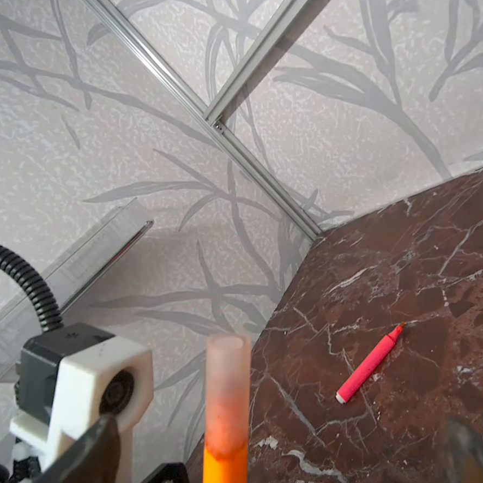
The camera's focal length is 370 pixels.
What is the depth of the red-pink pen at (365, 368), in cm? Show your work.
Physical size ~ 12.2 cm
Edges: (338, 401), (403, 324)
Size in pixels = sqrt((403 - 338)**2 + (401 - 324)**2) = 101 px
Distance = focal length * physical size / size in pixels = 370 * 12.2 / 101 = 44.7 cm
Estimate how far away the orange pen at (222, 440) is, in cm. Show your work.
Physical size ~ 1.5 cm
Edges: (204, 440), (247, 441)
Size in pixels = sqrt((247 - 204)**2 + (441 - 440)**2) = 43 px
Distance = focal length * physical size / size in pixels = 370 * 1.5 / 43 = 12.9 cm
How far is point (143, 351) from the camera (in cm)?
16.0
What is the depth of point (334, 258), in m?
0.777
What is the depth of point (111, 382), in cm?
14.9
